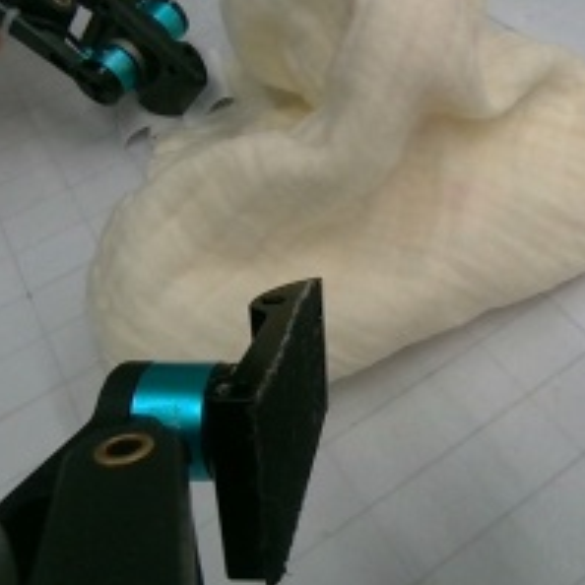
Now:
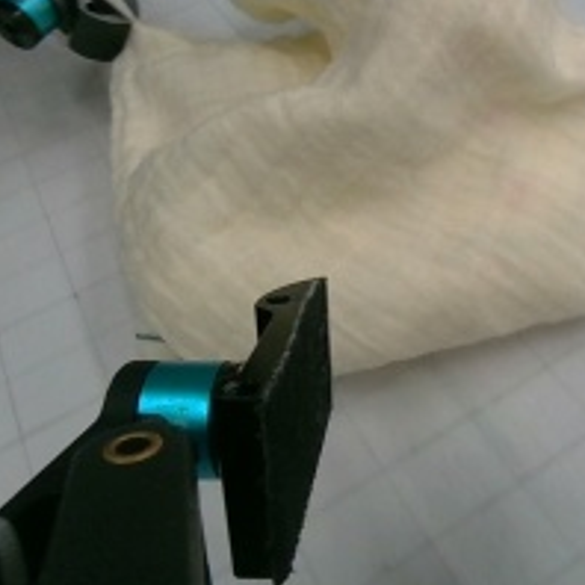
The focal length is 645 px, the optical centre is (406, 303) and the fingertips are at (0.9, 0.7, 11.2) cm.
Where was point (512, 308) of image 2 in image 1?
[469, 306]
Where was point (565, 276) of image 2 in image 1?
[511, 268]
